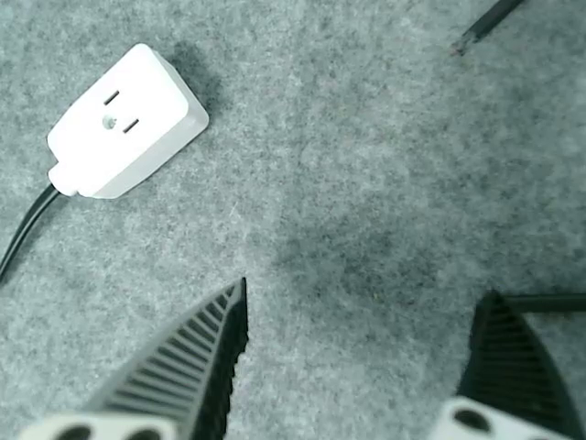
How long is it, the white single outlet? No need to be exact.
5 cm
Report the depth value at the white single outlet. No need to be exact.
11 cm
